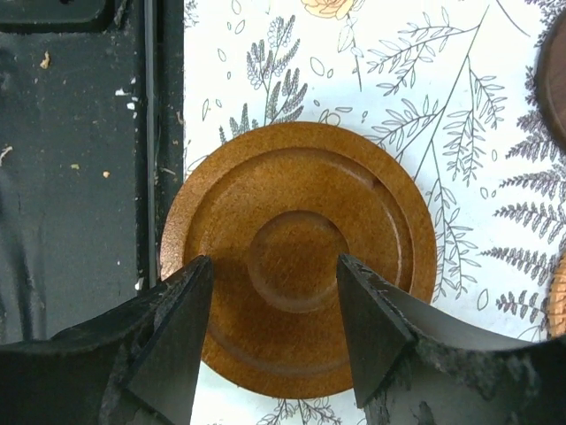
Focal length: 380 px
Work out how far the black rail at <152, 142> is from pixel <289, 289>.
a. 3.2 centimetres
b. 8.4 centimetres
c. 5.2 centimetres
b. 8.4 centimetres
depth from camera for the black rail at <152, 142>
a. 6.1 centimetres
b. 25.5 centimetres
c. 9.9 centimetres
d. 15.9 centimetres
d. 15.9 centimetres
Depth-wise, which is further back, pixel <18, 63> or pixel <371, 374>?
a. pixel <18, 63>
b. pixel <371, 374>
a. pixel <18, 63>
How far are pixel <371, 374> and pixel <18, 63> from each other?
a. 28.5 centimetres
b. 17.6 centimetres
b. 17.6 centimetres
20 centimetres: is pixel <55, 287> farther than that from the camera?
a. Yes
b. No
b. No
From this vantage point, how far off is pixel <333, 303>?
a. 15.6 centimetres
b. 22.1 centimetres
c. 11.0 centimetres
a. 15.6 centimetres
how far is it pixel <38, 26> to pixel <544, 59>
a. 21.0 centimetres
b. 45.5 centimetres
c. 9.7 centimetres
d. 4.5 centimetres
a. 21.0 centimetres
